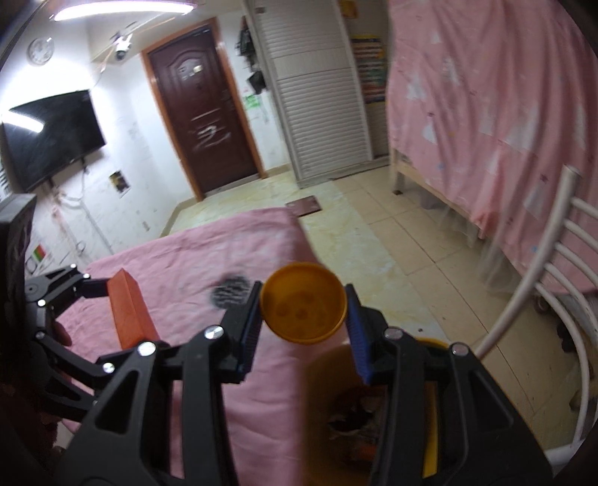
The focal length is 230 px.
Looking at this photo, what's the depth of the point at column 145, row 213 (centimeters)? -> 183.9 cm
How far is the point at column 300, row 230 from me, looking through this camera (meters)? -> 0.328 m
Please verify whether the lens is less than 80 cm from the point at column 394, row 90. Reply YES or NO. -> NO
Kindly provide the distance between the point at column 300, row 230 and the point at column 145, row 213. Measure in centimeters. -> 214.5 cm
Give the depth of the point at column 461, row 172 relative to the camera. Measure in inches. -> 37.1 in
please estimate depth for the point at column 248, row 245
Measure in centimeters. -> 30.2 cm
